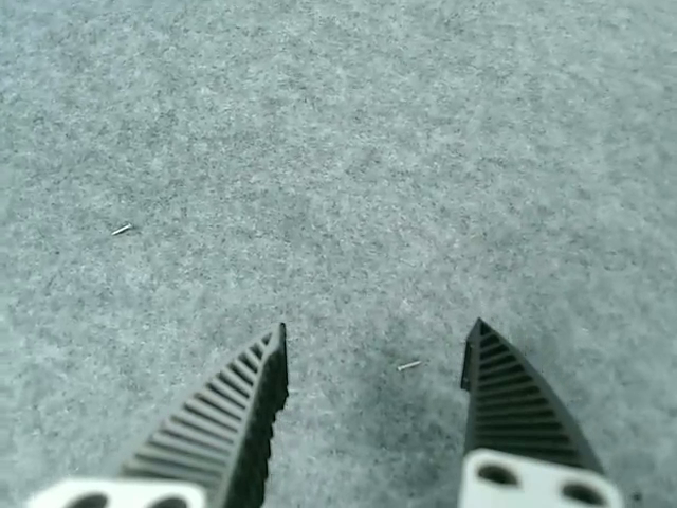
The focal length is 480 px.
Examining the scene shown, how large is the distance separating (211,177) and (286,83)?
49 millimetres

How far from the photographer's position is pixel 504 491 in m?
0.074

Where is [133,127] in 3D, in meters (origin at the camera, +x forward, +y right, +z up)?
(0.179, -0.072, 0.046)

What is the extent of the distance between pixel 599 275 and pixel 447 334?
0.190ft

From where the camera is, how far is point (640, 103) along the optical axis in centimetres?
18.4

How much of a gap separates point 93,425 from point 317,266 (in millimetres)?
87

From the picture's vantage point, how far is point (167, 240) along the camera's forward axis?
0.168 metres

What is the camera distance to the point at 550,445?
0.275 ft

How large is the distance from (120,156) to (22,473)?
0.107 metres

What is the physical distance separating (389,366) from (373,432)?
0.021 m

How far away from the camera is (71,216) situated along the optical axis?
16.8 cm

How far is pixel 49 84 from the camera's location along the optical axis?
0.599 ft

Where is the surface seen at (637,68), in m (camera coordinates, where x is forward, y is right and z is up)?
(0.189, 0.121, 0.072)

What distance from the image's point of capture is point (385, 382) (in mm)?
157

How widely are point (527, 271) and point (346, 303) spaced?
65mm

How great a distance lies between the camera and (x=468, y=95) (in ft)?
0.624

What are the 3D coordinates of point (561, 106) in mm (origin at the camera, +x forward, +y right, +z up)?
(186, 90, 56)

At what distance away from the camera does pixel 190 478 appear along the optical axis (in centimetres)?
7.7
